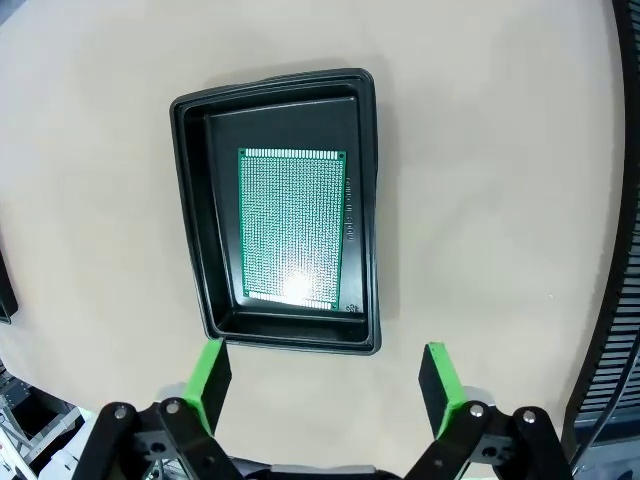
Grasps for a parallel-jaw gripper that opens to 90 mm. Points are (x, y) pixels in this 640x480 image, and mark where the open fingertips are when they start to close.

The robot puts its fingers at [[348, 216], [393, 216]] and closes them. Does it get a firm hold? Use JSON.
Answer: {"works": true}

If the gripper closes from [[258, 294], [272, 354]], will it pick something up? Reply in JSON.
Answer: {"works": true}

